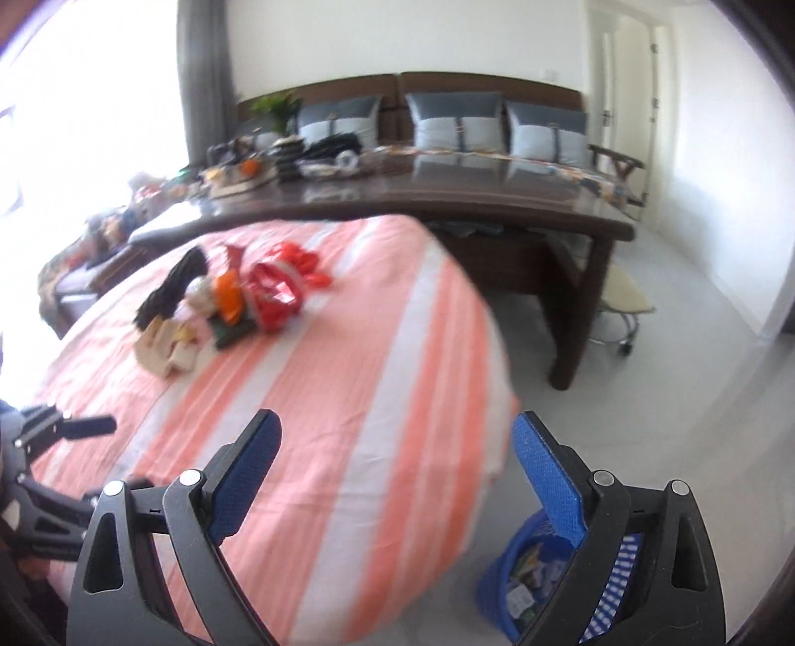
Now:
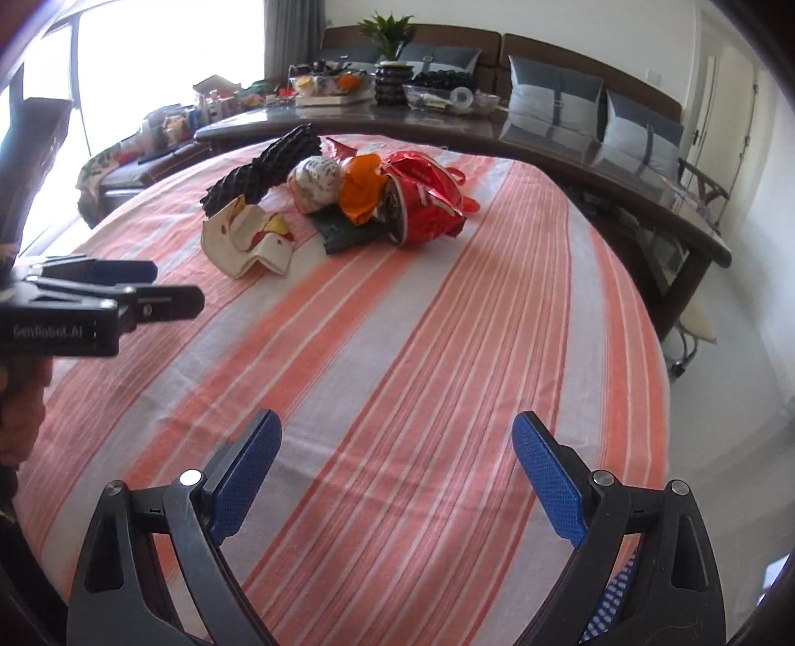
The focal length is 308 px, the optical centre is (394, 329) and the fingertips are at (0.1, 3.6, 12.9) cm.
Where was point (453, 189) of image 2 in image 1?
[292, 281]
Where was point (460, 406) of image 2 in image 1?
[290, 442]
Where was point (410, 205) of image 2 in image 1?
[259, 304]
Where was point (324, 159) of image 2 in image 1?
[204, 278]
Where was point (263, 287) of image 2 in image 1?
[179, 382]
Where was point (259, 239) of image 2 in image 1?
[173, 347]
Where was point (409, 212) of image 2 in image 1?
[259, 310]
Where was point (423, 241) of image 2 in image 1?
[278, 326]
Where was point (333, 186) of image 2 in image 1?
[212, 299]
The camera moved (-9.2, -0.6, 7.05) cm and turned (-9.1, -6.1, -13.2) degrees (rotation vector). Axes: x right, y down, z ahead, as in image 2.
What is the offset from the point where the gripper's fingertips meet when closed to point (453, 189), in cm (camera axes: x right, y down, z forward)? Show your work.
Same point in image 1: (292, 281)
Lens distortion: too large to triangulate
Estimated depth ≈ 20.2 cm
Right of the camera ≈ 4.3 cm
Down from the camera ≈ -10.1 cm
From the fingertips = (right, down, depth) - fingertips = (4.3, -10.1, 20.2) - (0.1, 3.6, 12.9) = (4.2, -13.7, 7.3) cm
Is that point where the fingertips would close? no
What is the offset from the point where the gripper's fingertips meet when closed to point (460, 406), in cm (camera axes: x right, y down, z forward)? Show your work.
Same point in image 1: (290, 442)
Lens distortion: too large to triangulate
Estimated depth ≈ 13.5 cm
Right of the camera ≈ 3.0 cm
Down from the camera ≈ 3.5 cm
From the fingertips = (right, down, depth) - fingertips = (3.0, 3.5, 13.5) - (0.1, 3.6, 12.9) = (2.9, -0.1, 0.6) cm
Is that point where the fingertips would close? maybe
